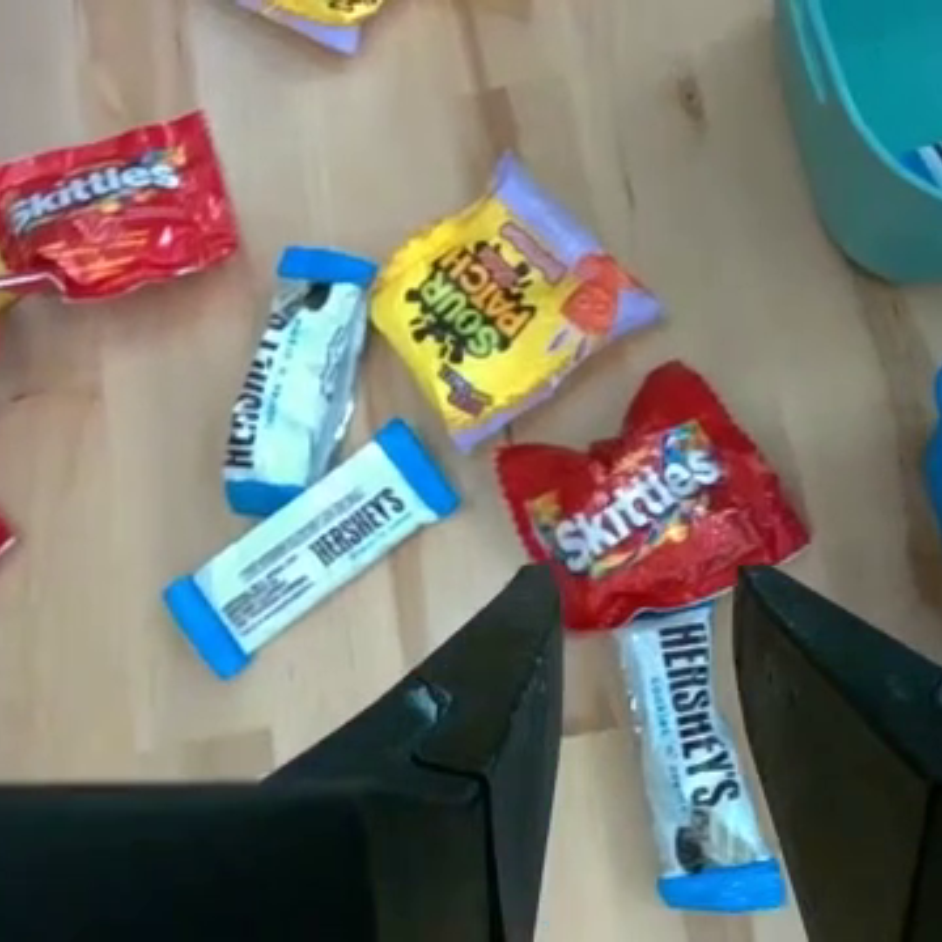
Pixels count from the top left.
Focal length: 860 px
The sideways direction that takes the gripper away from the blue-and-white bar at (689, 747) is left.
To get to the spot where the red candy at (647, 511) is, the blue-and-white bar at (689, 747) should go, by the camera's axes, 1.1 cm left, 6.5 cm up and 0.7 cm forward.
